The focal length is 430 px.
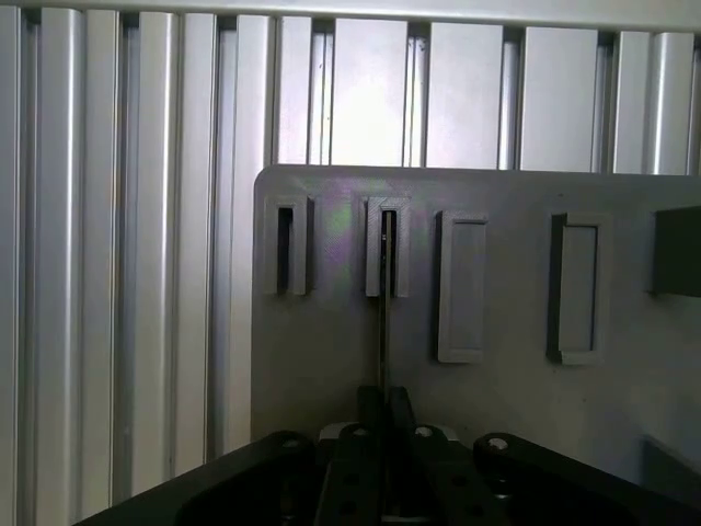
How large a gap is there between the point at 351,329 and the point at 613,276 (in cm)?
10.9

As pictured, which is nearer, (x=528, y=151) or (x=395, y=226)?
(x=395, y=226)

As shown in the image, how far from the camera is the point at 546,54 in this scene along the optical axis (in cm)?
17.9

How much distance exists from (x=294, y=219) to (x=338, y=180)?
3.0 centimetres

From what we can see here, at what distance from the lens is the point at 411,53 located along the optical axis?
18.2 centimetres

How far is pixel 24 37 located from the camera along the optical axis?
178 millimetres

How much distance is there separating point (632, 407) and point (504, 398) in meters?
0.05

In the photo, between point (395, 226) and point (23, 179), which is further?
point (23, 179)

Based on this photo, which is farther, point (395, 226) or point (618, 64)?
point (618, 64)

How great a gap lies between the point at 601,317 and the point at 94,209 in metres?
0.21

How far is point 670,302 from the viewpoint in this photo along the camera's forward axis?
17.4 centimetres

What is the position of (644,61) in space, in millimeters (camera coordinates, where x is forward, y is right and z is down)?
(180, 124, -87)

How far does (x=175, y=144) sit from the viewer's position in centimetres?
17.9

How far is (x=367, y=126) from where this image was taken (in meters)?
0.18

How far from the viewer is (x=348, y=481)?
0.276 ft

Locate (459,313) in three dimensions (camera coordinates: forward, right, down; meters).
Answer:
(0.166, 0.042, 0.018)

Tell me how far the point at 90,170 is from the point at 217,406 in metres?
0.11

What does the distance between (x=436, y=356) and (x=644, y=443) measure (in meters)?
0.09

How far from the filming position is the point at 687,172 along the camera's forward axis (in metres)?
0.18

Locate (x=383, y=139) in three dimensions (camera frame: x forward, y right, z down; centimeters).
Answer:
(17.9, 1.4, -5.3)

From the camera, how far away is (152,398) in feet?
0.59
